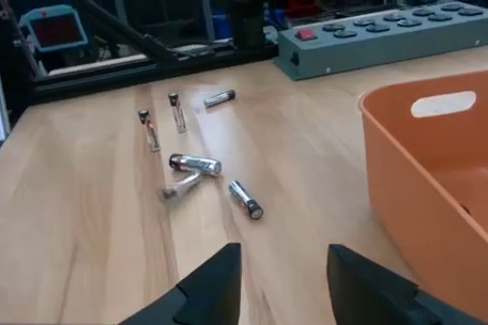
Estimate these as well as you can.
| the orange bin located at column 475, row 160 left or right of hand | right |
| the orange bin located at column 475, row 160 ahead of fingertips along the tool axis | 157 mm |
